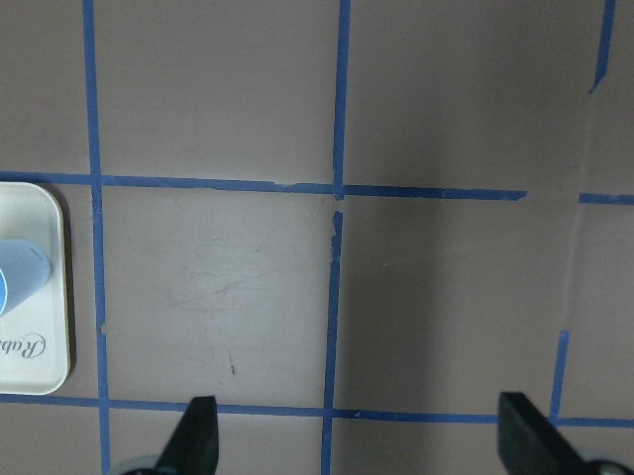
Query: What depth does the camera see the surface at (x=300, y=177) at in inches? Digits only.
Result: 17.9
Query: What depth does the camera see the surface at (x=592, y=310) at in inches? Digits only.
Result: 18.6
Query: What depth does the camera see the surface at (x=459, y=259) at in inches? Digits only.
Result: 18.3
Query: What depth does the camera see the surface at (x=237, y=251) at in inches? Digits only.
Result: 18.4
Query: What depth does the camera see the surface at (x=3, y=313) at in inches? Digits only.
Result: 15.6
